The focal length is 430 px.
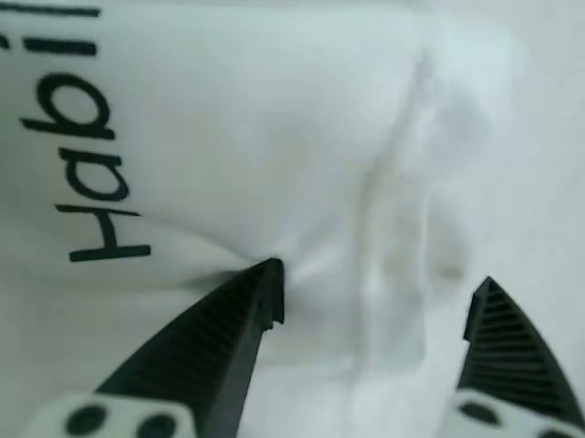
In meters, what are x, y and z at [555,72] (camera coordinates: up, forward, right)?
(0.034, 0.098, 0.061)

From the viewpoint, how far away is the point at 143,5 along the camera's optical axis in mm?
97

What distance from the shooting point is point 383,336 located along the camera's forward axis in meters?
0.138

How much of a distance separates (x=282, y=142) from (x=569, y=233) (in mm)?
81

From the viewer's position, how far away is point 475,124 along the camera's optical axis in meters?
0.105

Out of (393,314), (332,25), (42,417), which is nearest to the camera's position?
(42,417)

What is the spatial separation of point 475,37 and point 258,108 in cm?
5.3

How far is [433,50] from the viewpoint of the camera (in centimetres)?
9.8

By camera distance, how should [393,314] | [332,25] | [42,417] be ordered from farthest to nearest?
[393,314] > [332,25] > [42,417]

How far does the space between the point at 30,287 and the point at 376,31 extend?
4.89 inches

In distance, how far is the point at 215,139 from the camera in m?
0.111

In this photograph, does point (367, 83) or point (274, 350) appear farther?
point (274, 350)

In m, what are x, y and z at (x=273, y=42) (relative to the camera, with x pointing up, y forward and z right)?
(0.041, 0.099, -0.004)

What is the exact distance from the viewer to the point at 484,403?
7.7 cm

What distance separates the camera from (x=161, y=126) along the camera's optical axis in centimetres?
10.9

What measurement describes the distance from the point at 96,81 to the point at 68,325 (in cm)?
8.1

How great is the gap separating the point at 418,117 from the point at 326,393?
0.100 metres

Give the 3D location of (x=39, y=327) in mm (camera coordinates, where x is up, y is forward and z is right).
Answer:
(-35, 143, -82)

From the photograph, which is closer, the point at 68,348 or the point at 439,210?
the point at 439,210

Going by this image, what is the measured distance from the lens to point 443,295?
13.0 centimetres

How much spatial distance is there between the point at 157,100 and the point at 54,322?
84 millimetres

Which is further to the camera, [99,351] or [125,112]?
[99,351]

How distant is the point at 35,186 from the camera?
11.9 centimetres
